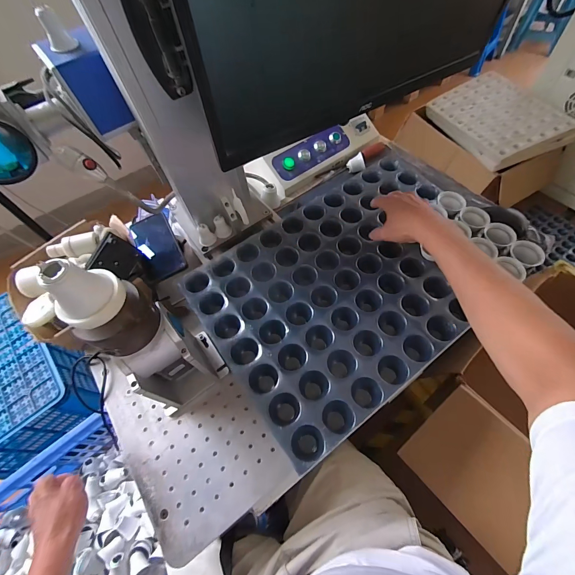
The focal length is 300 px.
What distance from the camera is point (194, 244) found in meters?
0.627

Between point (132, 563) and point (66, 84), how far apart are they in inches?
39.93

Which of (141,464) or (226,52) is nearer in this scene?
(226,52)

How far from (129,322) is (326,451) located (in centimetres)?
29.4

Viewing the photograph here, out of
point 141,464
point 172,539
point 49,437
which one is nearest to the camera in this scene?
point 172,539

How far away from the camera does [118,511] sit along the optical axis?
83.4 cm

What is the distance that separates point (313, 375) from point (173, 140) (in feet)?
1.372

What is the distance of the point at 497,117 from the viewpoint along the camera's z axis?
141.9 cm

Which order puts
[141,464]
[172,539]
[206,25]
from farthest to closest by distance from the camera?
1. [141,464]
2. [172,539]
3. [206,25]

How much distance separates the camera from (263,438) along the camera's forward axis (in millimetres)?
472

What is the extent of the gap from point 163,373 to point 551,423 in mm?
463

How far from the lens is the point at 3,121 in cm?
40.5

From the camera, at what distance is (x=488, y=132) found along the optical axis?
1.364m

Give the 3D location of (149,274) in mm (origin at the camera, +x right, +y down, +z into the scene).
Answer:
(-264, -24, 584)

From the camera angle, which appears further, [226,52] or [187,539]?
[187,539]

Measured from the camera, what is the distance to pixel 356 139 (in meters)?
0.788

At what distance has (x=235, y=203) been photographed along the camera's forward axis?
0.591 metres

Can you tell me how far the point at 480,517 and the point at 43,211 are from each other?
6.441 feet

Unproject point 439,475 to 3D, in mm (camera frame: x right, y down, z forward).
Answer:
(278, 343, 541)

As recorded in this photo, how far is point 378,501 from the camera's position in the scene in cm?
48.6

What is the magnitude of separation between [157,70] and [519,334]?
53.4 cm

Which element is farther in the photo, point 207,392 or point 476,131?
point 476,131

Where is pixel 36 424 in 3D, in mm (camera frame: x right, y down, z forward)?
(-870, 478, 1065)
